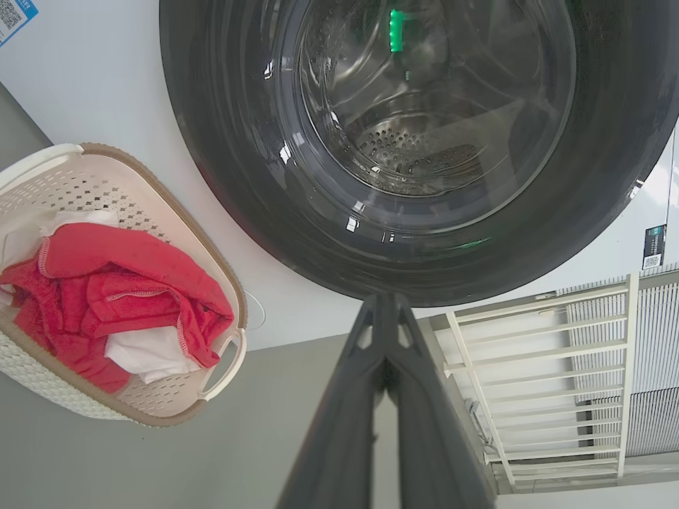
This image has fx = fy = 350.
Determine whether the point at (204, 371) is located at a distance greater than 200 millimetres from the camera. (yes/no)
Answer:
Yes
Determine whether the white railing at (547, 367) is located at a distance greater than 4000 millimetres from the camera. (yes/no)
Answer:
No
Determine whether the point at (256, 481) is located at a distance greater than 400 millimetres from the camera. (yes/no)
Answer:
Yes
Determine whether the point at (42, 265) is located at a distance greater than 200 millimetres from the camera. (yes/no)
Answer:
Yes
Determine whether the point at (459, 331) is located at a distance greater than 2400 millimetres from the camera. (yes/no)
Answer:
No
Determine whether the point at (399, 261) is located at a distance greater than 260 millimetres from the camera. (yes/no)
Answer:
Yes
